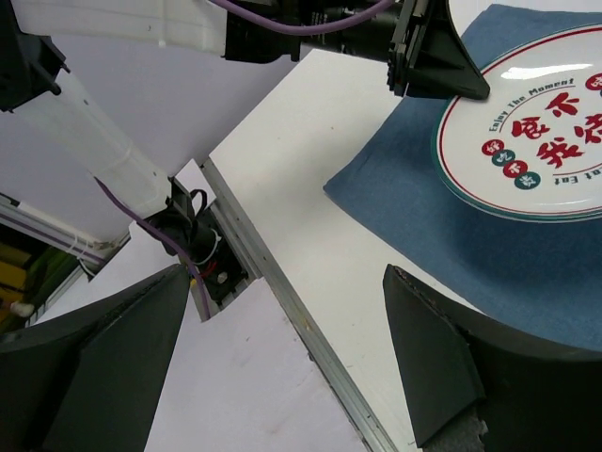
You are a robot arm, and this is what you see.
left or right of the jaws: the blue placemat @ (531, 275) Hmm, right.
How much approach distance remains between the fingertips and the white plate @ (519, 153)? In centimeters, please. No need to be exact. That'd be 17cm.
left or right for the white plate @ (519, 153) Easy: right.
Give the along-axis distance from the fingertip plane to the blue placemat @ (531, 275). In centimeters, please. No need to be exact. That'd be 10cm.
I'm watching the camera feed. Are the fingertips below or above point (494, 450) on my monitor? In the picture, the fingertips are above point (494, 450).
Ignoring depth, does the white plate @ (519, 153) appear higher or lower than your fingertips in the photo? The white plate @ (519, 153) is higher in the photo.
